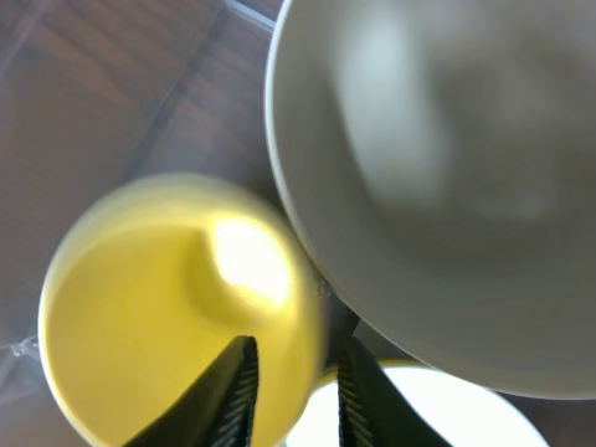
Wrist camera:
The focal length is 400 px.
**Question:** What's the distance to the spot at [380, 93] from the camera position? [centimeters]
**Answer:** Approx. 18.4 cm.

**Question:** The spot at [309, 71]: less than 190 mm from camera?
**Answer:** Yep.

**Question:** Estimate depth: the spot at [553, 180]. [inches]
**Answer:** Approx. 7.1 in.

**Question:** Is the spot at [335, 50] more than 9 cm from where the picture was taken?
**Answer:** Yep.

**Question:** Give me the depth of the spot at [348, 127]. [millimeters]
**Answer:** Approx. 179 mm.

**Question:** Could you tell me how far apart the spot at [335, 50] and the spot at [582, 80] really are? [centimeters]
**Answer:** Approx. 10.4 cm.

